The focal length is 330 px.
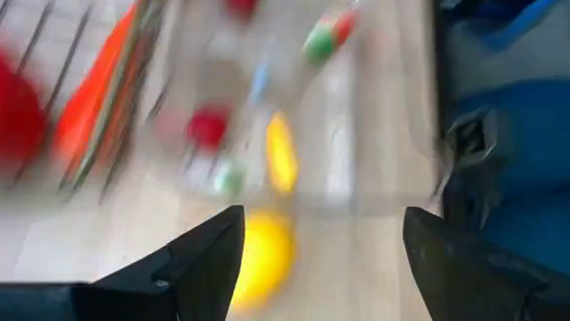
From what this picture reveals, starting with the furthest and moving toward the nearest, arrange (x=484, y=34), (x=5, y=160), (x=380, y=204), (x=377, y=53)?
(x=484, y=34) > (x=377, y=53) > (x=380, y=204) > (x=5, y=160)

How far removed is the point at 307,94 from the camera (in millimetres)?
314

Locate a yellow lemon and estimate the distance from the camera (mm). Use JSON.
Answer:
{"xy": [263, 255], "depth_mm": 215}

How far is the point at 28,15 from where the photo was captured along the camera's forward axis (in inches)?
10.49

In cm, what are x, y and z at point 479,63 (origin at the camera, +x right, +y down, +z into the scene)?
(91.6, -45.6, 153.4)

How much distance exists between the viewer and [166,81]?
28.0 cm

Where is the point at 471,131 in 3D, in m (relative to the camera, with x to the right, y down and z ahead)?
(0.169, -0.026, 0.295)

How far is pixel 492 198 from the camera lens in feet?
0.941

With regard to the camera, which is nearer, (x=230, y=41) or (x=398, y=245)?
(x=398, y=245)

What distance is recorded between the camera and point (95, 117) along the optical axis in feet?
0.734

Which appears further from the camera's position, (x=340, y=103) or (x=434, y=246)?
(x=340, y=103)

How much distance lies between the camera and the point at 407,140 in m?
0.329

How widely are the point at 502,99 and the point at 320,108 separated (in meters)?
0.373

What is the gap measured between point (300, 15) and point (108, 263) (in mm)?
289

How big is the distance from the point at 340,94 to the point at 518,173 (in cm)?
33.9

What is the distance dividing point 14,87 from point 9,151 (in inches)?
1.61

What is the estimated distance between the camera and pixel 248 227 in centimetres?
22.7

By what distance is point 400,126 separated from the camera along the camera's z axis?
332 millimetres
